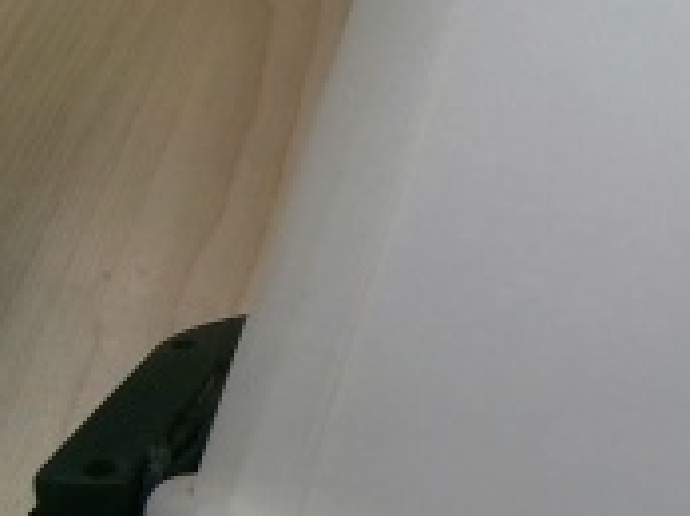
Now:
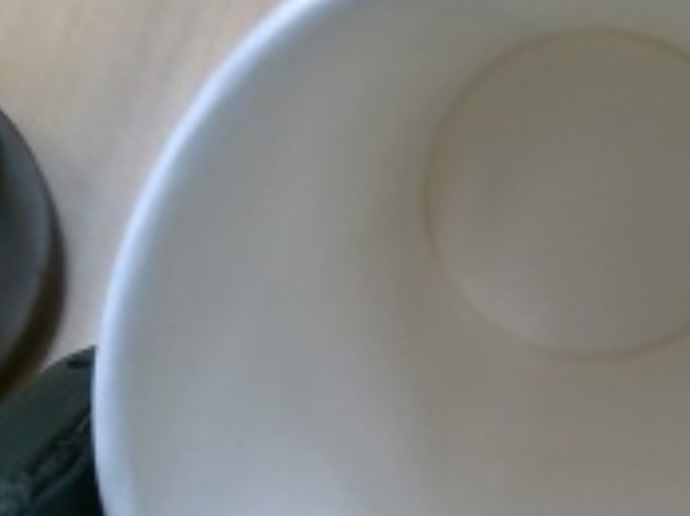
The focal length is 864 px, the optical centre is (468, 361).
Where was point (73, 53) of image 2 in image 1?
out of view
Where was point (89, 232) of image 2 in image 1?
out of view
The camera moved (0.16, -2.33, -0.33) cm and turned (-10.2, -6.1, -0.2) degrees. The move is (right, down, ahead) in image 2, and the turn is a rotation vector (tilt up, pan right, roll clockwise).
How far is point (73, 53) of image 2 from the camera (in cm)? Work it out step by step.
Same point in image 1: out of view, so can't triangulate
Depth ≈ 22.0 cm
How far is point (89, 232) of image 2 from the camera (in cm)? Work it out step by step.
Same point in image 1: out of view, so can't triangulate
Depth ≈ 20.4 cm
